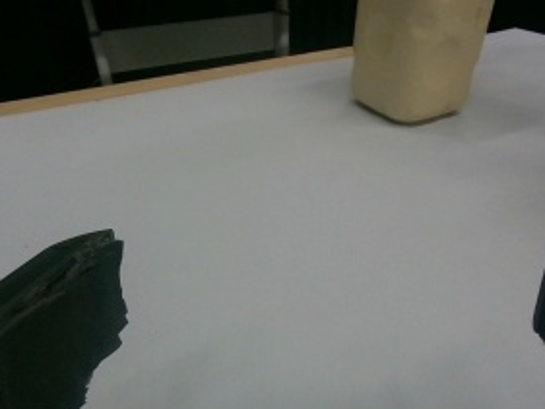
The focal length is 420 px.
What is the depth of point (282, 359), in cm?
17.2
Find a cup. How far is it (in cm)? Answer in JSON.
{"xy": [416, 53], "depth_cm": 30.8}
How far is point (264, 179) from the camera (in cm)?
28.0
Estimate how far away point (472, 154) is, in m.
0.31
